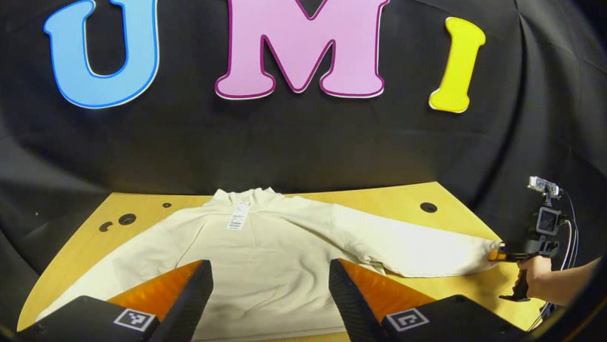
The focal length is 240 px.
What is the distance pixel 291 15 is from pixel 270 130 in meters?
0.28

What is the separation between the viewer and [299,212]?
0.58 meters

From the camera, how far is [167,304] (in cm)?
8.4

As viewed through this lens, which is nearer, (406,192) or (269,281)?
(269,281)

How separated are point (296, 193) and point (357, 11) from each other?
0.53m

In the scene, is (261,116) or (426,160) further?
(426,160)

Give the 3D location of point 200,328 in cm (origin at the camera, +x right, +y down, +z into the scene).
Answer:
(-14.7, 28.5, 26.8)

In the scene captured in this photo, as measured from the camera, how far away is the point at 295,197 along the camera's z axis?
628 mm

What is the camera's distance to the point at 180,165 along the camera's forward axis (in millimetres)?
539

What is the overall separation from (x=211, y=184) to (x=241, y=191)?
8.7 cm

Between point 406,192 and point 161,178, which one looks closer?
point 161,178

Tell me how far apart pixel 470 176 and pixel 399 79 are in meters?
0.53

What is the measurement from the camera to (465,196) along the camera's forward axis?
76.8 centimetres

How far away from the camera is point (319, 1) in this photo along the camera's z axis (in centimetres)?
32.7

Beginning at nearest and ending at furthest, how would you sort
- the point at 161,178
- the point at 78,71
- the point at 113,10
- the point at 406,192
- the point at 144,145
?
the point at 113,10 < the point at 78,71 < the point at 144,145 < the point at 161,178 < the point at 406,192

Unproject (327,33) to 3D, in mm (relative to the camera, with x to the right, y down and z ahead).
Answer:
(53, -286, 369)

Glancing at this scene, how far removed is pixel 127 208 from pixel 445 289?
0.82 m

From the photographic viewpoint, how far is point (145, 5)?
26.2 centimetres

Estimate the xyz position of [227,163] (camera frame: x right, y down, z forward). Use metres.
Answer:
(-0.185, -0.020, 0.555)

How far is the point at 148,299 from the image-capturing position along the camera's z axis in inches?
3.31

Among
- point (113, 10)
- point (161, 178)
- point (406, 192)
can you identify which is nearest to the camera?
point (113, 10)

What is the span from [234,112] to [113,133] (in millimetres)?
318

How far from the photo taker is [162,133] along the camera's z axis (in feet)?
1.52
